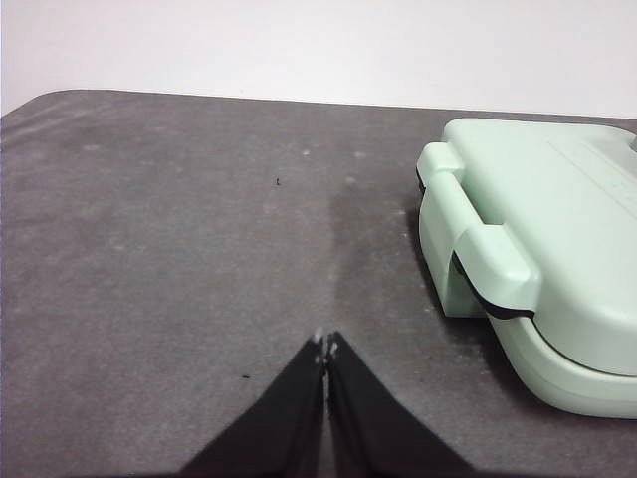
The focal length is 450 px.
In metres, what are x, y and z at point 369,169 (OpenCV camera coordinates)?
(0.048, -0.077, 0.499)

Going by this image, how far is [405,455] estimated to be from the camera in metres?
0.07

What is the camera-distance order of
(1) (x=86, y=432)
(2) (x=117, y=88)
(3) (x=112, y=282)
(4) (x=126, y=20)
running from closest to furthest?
(1) (x=86, y=432) → (3) (x=112, y=282) → (4) (x=126, y=20) → (2) (x=117, y=88)

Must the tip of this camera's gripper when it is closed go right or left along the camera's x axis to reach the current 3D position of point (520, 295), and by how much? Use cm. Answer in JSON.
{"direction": "right", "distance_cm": 9.4}

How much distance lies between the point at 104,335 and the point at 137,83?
1.670 ft

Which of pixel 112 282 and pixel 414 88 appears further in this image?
pixel 414 88

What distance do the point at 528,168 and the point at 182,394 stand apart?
0.26 m

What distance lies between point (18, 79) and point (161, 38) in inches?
8.79

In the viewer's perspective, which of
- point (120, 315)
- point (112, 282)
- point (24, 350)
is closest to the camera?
point (24, 350)

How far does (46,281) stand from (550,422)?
0.33 metres

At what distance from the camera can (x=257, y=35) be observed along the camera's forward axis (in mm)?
641

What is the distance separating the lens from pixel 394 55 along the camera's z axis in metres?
0.66

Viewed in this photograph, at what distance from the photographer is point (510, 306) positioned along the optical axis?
22.5cm

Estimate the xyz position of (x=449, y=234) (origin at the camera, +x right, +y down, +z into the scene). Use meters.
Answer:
(0.076, -0.003, 0.278)

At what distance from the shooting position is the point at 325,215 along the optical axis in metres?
0.41

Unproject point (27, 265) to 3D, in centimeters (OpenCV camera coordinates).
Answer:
(-21.3, 1.8, 32.4)

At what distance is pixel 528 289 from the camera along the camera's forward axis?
22.1 cm

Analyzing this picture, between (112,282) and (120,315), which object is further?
(112,282)

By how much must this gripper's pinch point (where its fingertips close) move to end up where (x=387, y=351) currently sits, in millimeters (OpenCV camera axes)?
(37, 39, 155)

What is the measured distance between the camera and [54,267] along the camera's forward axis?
1.064 ft

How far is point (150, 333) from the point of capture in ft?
0.91

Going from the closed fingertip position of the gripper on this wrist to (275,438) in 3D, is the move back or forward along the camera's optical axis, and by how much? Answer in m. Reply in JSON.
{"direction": "back", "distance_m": 0.049}

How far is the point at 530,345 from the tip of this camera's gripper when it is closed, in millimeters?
141

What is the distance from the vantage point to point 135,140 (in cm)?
52.1

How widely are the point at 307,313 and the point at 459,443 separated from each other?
120 millimetres

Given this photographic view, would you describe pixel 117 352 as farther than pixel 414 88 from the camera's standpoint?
No

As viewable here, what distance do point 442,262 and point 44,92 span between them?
26.05 inches
